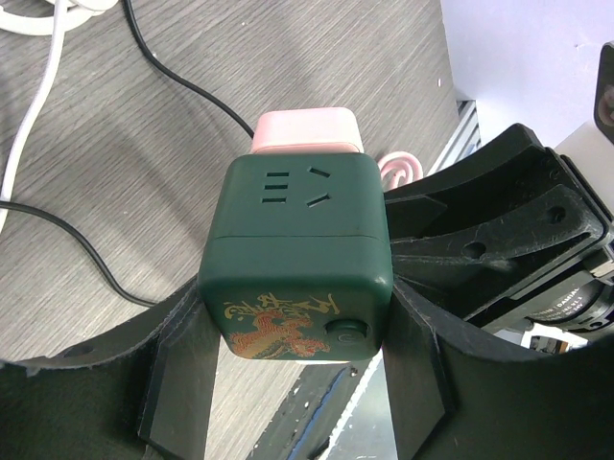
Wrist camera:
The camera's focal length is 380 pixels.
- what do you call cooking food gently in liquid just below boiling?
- simmering
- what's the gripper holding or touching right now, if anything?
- it's got a dark green cube with socket slots between its black fingers.
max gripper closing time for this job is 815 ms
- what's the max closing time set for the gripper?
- 815 ms
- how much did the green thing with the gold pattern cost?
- can't tell from the photo
- quick check: pixel (299, 350) or the cube at (293, 260) closer to cam?
- The cube at (293, 260).
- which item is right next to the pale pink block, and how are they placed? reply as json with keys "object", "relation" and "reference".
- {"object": "dark green cube with socket slots", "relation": "next to", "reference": "pale pink block"}
- What distance is the spot at (307, 132) from the camera at?
- 0.143 m.
